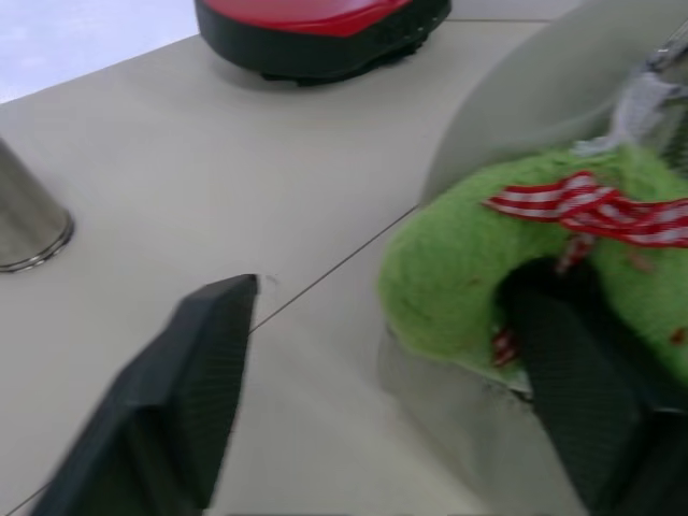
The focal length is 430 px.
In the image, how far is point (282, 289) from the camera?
236mm

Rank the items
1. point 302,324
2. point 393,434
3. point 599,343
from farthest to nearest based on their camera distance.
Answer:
point 302,324, point 393,434, point 599,343

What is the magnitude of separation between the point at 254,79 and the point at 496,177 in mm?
397

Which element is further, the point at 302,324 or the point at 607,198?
the point at 302,324

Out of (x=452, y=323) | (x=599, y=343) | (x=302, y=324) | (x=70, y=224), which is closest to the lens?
(x=599, y=343)

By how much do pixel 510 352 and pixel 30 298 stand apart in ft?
0.888

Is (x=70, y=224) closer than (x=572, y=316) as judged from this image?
No

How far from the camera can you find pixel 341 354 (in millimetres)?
204

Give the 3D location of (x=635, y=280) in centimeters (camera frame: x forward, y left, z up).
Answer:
(6.7, -4.6, -0.3)

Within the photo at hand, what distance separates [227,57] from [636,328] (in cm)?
38.6

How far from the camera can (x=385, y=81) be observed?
15.83 inches

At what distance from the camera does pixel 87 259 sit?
0.265 m

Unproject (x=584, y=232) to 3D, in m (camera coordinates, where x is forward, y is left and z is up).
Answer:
(0.070, -0.039, 0.005)

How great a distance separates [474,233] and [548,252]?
1.4cm

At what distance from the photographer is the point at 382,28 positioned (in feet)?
1.202

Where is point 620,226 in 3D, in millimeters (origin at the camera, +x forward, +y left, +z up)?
(65, -43, 6)

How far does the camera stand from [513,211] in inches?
2.92

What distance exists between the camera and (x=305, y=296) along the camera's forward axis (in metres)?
0.230

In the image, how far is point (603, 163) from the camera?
6.8 centimetres

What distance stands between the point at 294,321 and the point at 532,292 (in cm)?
15.3

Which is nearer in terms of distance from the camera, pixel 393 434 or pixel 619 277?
pixel 619 277

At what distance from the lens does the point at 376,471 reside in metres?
0.167

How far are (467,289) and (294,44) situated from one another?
1.068 feet
